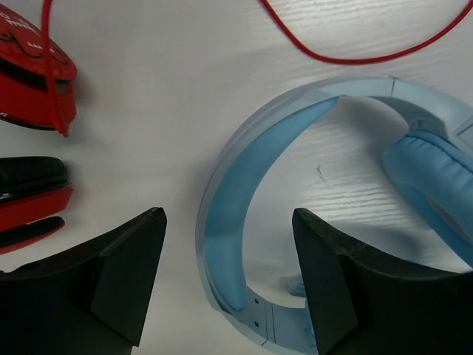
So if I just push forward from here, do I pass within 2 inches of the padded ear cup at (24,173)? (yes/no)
no
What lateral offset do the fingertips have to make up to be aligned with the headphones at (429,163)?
right 3.9 inches
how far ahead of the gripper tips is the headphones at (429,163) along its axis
approximately 0.5 inches
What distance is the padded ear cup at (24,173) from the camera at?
approximately 6.7 inches
